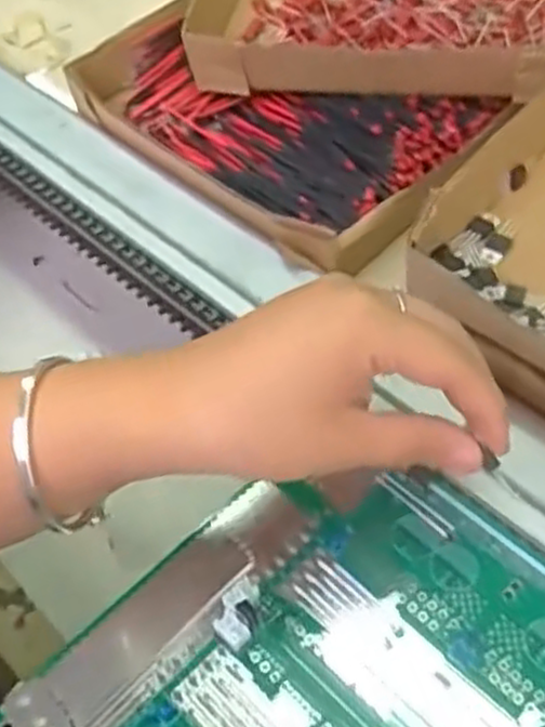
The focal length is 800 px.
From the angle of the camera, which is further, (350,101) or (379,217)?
(350,101)

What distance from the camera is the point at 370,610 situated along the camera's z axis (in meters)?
0.301

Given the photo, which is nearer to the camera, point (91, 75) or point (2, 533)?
point (2, 533)

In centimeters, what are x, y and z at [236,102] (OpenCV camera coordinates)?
(-2.2, -15.9, 47.9)

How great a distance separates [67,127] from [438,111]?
222 mm

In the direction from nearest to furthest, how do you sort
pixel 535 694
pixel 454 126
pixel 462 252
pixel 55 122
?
pixel 535 694 < pixel 462 252 < pixel 454 126 < pixel 55 122

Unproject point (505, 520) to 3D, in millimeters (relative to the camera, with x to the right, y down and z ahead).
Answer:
(93, 62, 319)

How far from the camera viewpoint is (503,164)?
37.1cm

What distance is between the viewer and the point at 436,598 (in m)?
0.301

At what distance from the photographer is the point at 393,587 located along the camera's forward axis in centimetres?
30.5

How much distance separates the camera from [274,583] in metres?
0.311

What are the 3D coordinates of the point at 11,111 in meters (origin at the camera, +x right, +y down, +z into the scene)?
(-0.163, -0.158, 0.501)

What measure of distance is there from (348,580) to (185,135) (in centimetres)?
28.3

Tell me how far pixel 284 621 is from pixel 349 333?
0.118 metres

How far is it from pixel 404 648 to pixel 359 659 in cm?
1.7

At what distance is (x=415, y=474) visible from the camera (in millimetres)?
332

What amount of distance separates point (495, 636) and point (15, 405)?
187 mm

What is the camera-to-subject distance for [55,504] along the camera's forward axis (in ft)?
0.897

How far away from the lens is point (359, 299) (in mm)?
252

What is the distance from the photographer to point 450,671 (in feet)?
0.932

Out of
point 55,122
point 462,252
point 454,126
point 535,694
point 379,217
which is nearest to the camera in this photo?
point 535,694

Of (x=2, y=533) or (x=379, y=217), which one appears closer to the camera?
(x=2, y=533)
